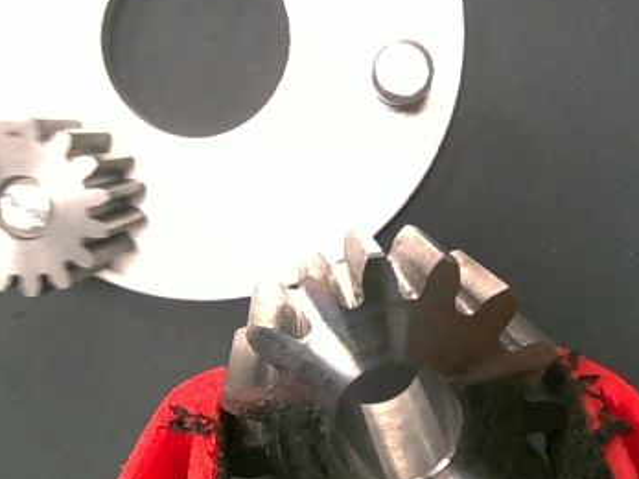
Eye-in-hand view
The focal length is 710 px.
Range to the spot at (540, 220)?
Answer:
18.8 cm
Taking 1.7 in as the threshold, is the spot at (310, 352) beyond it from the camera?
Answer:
yes
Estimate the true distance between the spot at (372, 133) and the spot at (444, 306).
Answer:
10.7 cm
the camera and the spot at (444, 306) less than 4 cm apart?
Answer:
no
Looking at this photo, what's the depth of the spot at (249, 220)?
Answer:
18.8 cm
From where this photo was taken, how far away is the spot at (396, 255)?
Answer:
9.1 cm
